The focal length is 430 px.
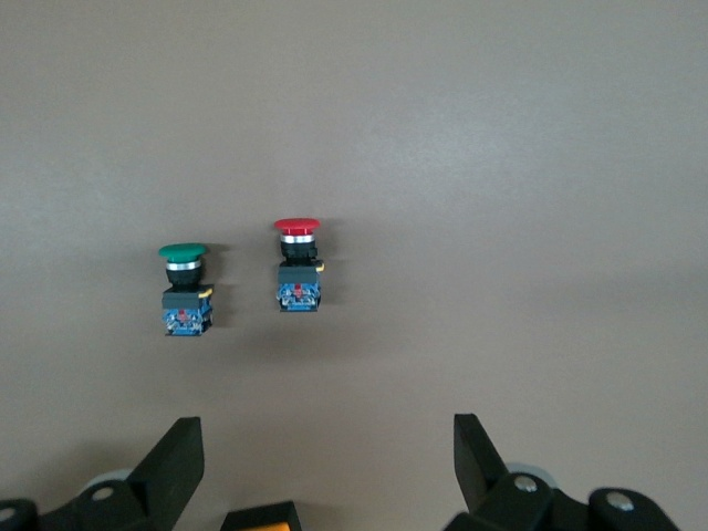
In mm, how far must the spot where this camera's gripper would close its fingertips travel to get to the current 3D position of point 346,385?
248

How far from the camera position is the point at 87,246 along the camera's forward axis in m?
0.39

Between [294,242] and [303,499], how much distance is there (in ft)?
0.86

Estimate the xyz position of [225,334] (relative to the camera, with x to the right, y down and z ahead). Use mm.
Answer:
(-123, 63, 402)

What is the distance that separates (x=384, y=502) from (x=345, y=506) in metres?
0.04

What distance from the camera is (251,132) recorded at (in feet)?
1.22

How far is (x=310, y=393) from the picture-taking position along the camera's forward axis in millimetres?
409

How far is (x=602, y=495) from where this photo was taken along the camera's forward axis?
9.8 centimetres

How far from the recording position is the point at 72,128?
0.37 metres

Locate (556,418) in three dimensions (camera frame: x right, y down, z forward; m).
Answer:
(0.191, 0.144, 0.405)

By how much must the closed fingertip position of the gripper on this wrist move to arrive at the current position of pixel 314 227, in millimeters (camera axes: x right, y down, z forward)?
(-24, -93, 192)

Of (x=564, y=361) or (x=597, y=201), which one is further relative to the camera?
(x=564, y=361)

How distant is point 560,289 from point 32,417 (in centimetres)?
52.2

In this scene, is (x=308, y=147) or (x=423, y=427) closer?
(x=308, y=147)

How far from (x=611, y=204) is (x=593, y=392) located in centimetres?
17.5

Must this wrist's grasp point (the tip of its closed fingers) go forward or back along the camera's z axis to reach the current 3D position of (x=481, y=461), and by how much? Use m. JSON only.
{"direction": "back", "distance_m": 0.048}

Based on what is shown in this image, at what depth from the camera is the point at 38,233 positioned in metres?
0.39

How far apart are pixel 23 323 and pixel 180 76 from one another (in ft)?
0.91

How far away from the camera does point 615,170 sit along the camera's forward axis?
0.37 m

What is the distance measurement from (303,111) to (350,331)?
200mm

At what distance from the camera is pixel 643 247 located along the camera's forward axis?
37.7 centimetres

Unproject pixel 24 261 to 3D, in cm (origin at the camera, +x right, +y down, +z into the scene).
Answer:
(-30.9, -0.5, 39.5)

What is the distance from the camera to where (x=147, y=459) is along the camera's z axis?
119 millimetres

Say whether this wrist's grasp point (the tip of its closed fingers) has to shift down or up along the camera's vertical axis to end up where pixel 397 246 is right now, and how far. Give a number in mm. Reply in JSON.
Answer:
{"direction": "up", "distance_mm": 79}

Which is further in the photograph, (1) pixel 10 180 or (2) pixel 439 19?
(1) pixel 10 180
